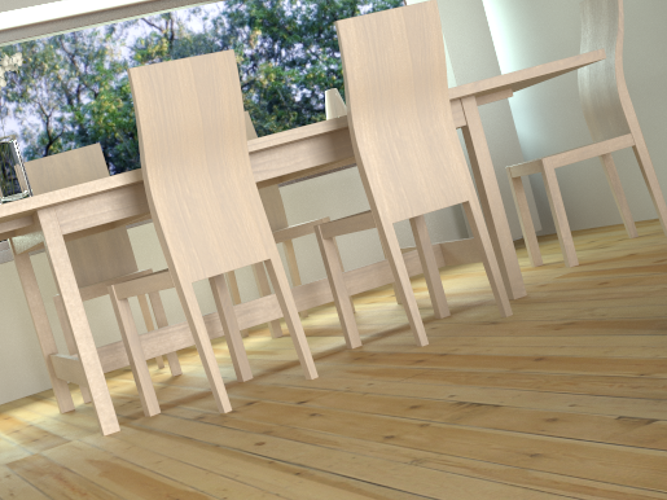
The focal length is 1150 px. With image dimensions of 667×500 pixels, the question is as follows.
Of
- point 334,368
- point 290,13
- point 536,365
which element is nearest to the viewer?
point 536,365

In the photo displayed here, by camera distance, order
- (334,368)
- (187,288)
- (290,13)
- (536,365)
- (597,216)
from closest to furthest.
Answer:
(536,365) < (187,288) < (334,368) < (597,216) < (290,13)

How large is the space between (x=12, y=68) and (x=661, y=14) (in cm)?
286

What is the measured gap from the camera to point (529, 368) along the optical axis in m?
2.73

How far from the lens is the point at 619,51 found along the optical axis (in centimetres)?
461

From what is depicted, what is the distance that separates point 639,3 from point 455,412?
3.36m

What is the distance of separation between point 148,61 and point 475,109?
106 inches

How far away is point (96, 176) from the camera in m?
4.94

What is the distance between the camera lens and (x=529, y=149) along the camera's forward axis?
248 inches

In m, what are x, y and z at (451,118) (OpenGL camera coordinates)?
(0.37, 0.42, -3.69)

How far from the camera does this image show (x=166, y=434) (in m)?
3.20

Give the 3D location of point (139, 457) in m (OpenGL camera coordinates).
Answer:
(-0.51, -0.54, -2.95)

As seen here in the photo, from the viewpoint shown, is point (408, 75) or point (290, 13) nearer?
point (408, 75)

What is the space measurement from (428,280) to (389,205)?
60cm

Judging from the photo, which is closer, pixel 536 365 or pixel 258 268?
pixel 536 365

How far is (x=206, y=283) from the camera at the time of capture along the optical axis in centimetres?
579

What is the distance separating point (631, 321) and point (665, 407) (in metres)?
0.96

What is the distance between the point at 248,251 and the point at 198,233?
0.17 m

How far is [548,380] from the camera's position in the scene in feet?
8.34

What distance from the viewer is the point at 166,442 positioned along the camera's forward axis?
10.1 ft

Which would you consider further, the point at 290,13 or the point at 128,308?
the point at 290,13

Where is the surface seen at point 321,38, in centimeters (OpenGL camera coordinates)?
(-7, 121, -663)

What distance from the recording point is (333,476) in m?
2.20
